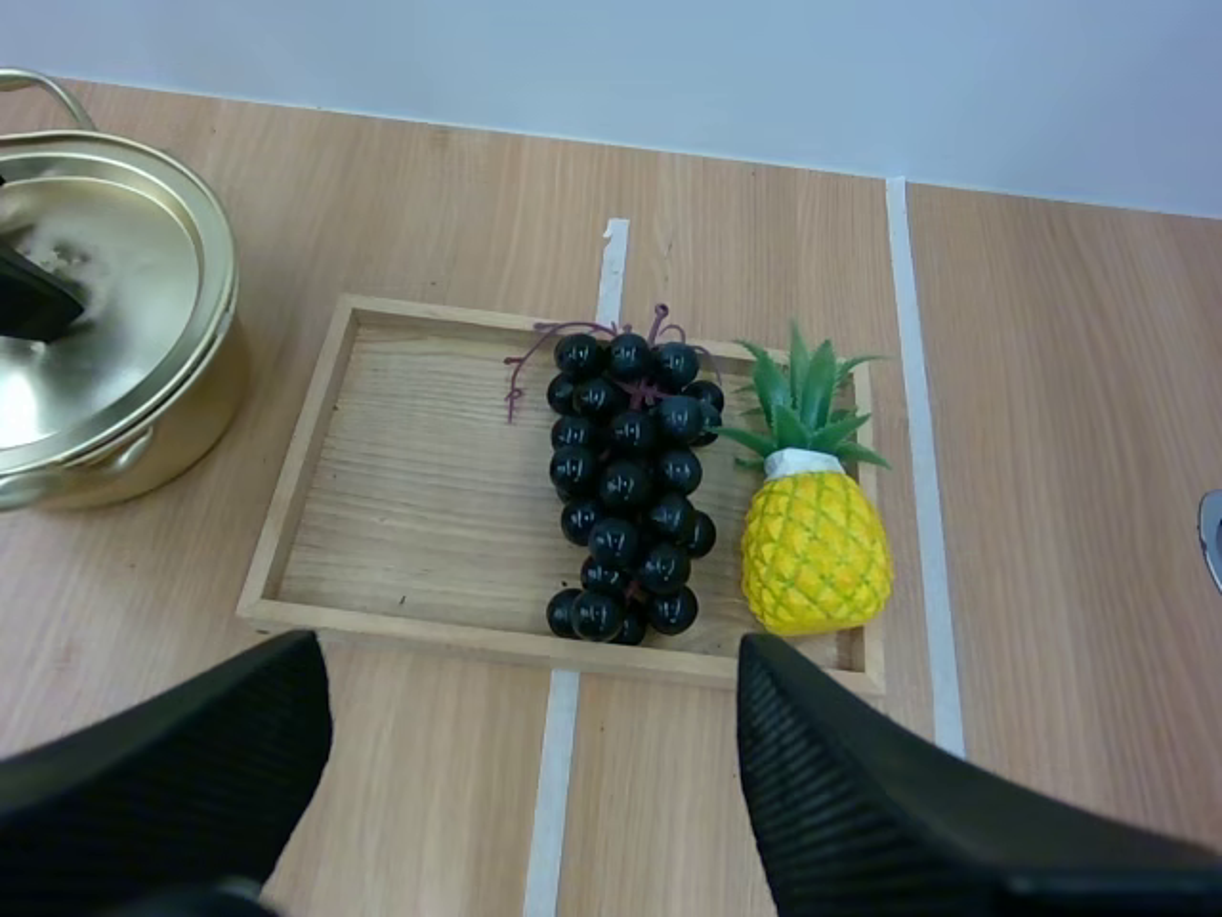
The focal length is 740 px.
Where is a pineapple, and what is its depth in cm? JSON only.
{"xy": [816, 554], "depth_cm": 27.4}
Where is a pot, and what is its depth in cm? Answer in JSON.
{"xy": [121, 335], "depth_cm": 28.5}
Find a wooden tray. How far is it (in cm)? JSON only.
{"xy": [413, 524], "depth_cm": 32.7}
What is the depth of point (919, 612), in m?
0.336
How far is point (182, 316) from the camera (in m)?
0.293
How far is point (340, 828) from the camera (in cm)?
28.3
